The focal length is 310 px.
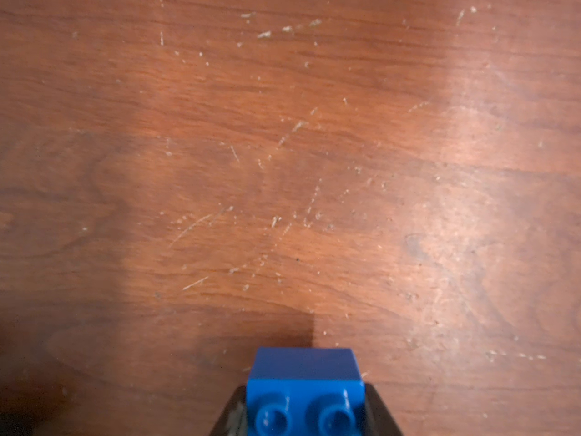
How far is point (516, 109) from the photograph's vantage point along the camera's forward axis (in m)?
0.112

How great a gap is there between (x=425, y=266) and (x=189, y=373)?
0.101 metres

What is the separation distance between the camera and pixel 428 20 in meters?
0.111

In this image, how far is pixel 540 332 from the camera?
4.68 inches

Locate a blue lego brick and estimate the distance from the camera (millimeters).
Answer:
[305,406], 79 millimeters

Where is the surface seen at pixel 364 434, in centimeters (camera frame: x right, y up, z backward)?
(2.0, -5.3, -8.0)

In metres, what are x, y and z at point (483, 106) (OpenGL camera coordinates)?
(0.074, 0.040, -0.113)

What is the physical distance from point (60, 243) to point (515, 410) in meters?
0.193

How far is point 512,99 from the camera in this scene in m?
0.112

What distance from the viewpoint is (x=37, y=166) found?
0.395 ft

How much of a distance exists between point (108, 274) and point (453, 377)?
14.3 cm

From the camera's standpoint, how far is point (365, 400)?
83 millimetres

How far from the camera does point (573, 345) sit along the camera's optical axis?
0.390 feet

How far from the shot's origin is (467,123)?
0.113 m

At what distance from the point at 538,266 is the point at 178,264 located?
14.2 centimetres
